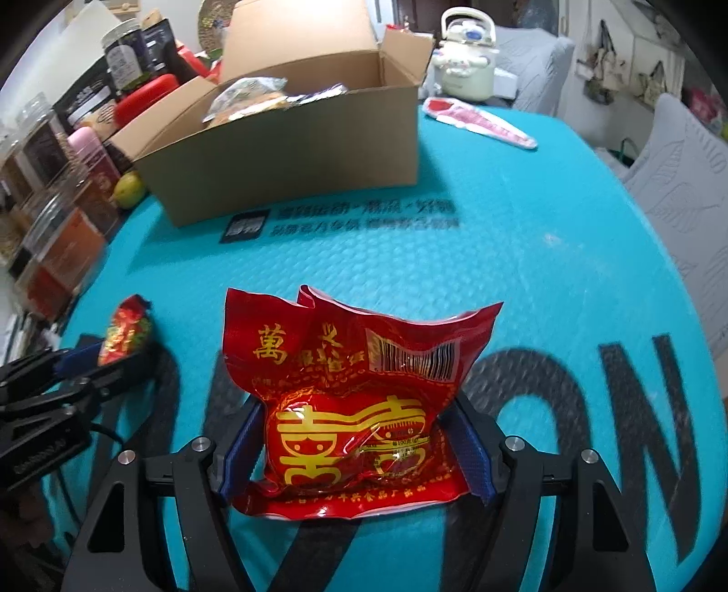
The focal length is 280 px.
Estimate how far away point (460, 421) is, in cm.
8.4
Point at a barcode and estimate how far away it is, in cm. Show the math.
Position in the image: (413, 359)
Endpoints: (368, 352), (456, 361)
Span in the image = √((456 - 368)² + (361 - 352)²) = 88 px
True span ≈ 2.6 cm
Depth = focal length · true span / span in the image = 280 · 2.6 / 88 = 8.3 cm
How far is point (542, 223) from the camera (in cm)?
16.8
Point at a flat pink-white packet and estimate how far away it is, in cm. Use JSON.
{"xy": [482, 120], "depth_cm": 24.7}
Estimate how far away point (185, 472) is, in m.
0.056
